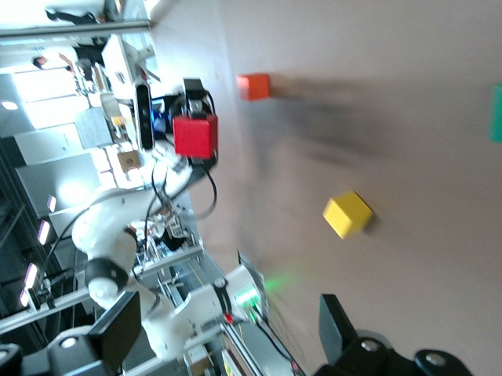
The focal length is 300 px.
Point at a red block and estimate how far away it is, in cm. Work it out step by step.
Location: (196, 135)
Opposite edges: (174, 136), (217, 136)
Span in pixels = 217 - 174 = 43 px
True span ≈ 7.1 cm
Distance = focal length * true span / span in pixels = 300 * 7.1 / 43 = 49.5 cm
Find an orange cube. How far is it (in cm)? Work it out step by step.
Location: (253, 85)
Opposite edges: (239, 88), (269, 85)
Span in pixels = sqrt((269 - 239)^2 + (88 - 85)^2) = 30 px
True span ≈ 6.4 cm
Distance = focal length * true span / span in pixels = 300 * 6.4 / 30 = 64.0 cm
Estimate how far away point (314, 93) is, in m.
0.523
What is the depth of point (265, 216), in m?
0.848
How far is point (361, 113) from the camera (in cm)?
44.7
